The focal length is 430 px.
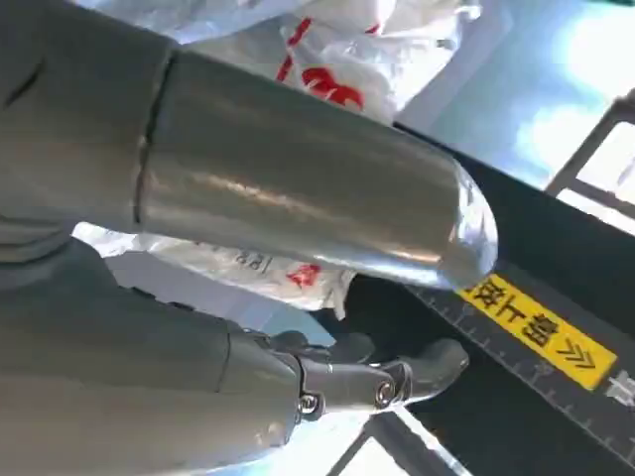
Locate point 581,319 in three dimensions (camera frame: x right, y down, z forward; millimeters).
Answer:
(134, 42, 205)

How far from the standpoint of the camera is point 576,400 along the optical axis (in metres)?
0.19

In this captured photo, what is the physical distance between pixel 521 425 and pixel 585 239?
0.341ft

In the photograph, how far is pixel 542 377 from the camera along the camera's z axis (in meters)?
0.20

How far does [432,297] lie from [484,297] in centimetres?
3.1

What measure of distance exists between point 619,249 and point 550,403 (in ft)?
0.29

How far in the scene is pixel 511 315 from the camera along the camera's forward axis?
22.4cm

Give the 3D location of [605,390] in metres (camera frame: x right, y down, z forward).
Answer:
(0.135, 0.072, 0.187)

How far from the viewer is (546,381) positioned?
202 millimetres

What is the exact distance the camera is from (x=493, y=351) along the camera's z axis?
0.725 ft

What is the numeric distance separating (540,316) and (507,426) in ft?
0.19

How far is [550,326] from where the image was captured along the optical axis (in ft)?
0.69

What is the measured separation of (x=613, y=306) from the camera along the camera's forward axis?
19.9 centimetres

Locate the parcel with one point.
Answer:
[234, 262]

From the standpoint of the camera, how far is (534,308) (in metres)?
0.22
